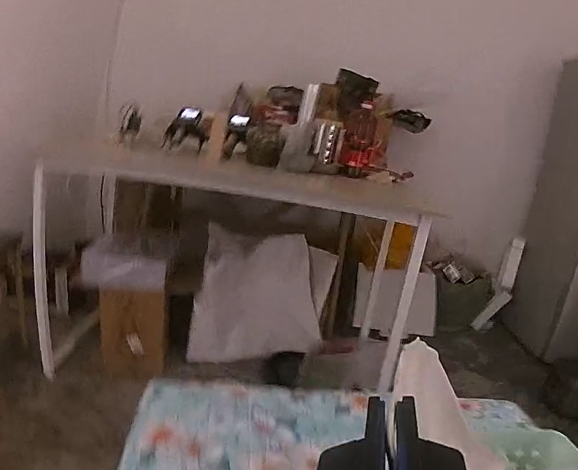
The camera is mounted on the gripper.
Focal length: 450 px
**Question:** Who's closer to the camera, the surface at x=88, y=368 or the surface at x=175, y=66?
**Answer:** The surface at x=88, y=368.

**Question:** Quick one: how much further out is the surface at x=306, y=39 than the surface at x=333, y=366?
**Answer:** About 2.7 ft.

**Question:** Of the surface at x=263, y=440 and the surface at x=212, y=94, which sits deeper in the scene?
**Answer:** The surface at x=212, y=94.

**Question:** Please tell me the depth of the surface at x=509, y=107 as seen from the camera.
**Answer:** About 7.3 ft.

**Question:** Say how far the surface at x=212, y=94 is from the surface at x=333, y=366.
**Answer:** About 5.2 ft.

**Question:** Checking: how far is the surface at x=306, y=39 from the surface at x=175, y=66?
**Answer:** About 2.3 ft.

